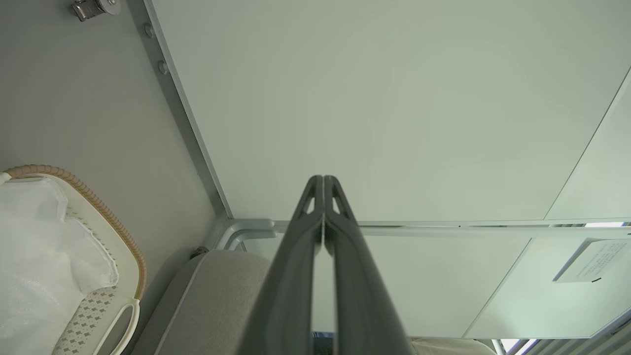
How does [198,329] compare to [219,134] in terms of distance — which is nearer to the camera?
[198,329]

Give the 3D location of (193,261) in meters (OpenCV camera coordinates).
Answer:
(-0.348, 0.262, 0.675)

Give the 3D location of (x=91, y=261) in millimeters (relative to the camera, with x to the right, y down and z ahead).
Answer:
(-389, 160, 398)

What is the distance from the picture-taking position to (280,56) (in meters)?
0.573

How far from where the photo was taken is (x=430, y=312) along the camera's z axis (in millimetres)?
1202

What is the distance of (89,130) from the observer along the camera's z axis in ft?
1.527

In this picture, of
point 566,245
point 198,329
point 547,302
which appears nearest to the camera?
point 198,329

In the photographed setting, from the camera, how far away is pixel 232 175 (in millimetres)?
804

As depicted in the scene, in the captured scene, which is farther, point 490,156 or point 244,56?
point 490,156

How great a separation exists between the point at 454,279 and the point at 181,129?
1213mm

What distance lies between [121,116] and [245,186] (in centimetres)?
39.7

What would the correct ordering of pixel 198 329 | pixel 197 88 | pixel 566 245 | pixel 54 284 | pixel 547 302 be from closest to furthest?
pixel 54 284
pixel 198 329
pixel 197 88
pixel 566 245
pixel 547 302

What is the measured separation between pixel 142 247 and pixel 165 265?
0.366ft

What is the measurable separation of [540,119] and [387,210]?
1.606ft

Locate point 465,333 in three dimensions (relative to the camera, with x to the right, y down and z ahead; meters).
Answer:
(0.834, 0.923, 1.301)

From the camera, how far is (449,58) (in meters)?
0.533

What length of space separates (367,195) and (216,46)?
61.4cm

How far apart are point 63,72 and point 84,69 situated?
0.144ft

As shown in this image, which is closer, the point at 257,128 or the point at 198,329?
the point at 198,329

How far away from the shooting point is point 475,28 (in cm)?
49.3

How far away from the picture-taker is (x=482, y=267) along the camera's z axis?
0.966 metres

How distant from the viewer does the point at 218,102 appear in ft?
2.147

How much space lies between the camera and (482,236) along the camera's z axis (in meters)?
0.860
